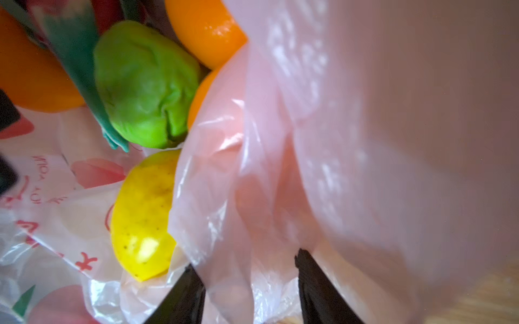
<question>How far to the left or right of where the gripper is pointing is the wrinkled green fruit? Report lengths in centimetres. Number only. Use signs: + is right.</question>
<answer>-5.3</answer>
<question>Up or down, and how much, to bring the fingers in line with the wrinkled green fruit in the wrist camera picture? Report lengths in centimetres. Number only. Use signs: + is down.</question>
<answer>-8.0</answer>
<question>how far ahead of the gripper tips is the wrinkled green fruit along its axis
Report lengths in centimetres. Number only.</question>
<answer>4.0</answer>
